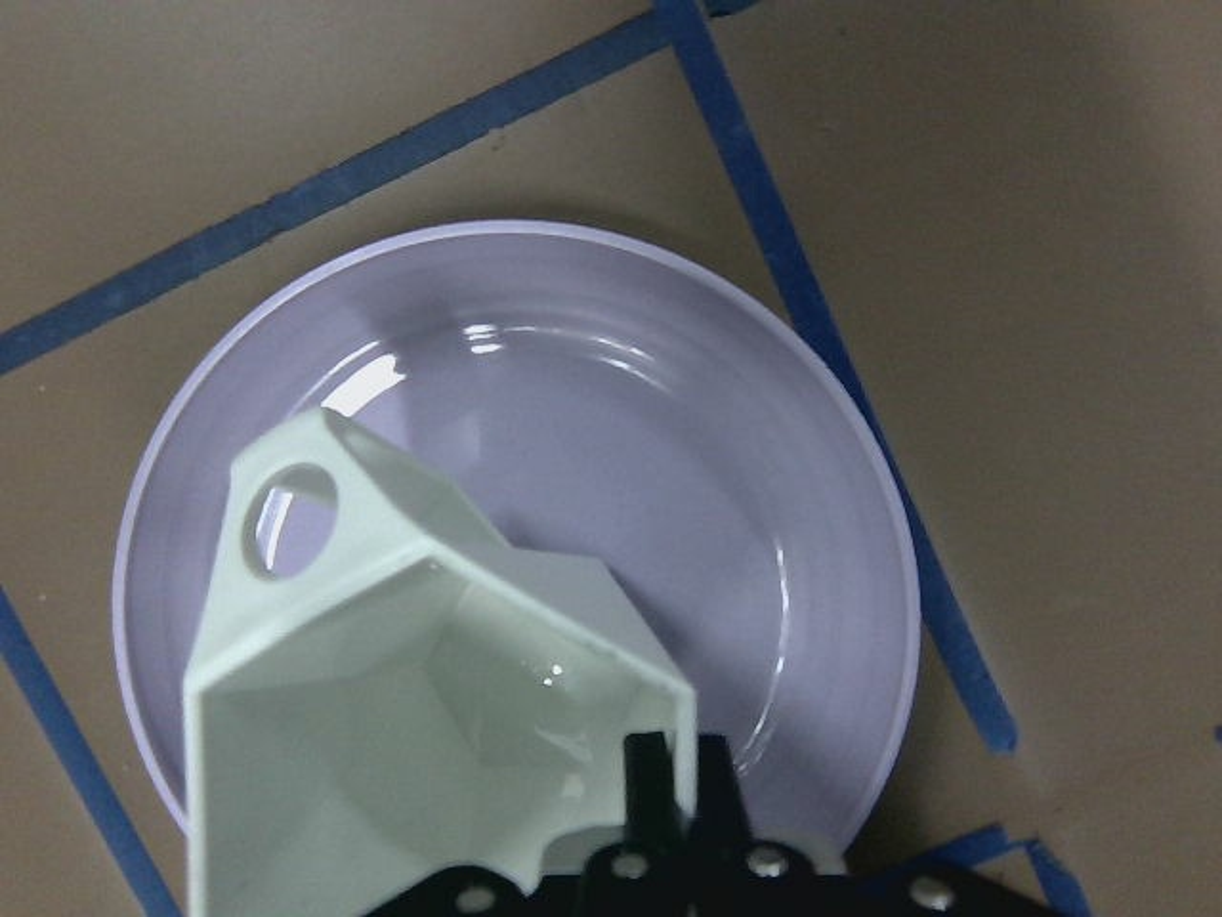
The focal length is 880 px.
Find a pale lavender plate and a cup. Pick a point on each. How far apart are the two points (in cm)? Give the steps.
Pale lavender plate: pixel (766, 480), depth ≈ 22.8 cm
Cup: pixel (421, 650), depth ≈ 21.9 cm
Gap in the image plane ≈ 9.7 cm
Depth gap = 22.8 - 21.9 = 0.9 cm
Straight-line distance = √(gap in the image plane² + depth gap²) = √(9.7² + 0.9²) = 9.7 cm
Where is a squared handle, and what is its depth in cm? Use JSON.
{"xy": [289, 518], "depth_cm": 22.9}
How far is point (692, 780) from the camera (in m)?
0.137
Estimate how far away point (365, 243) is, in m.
0.231
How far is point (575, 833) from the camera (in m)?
0.154
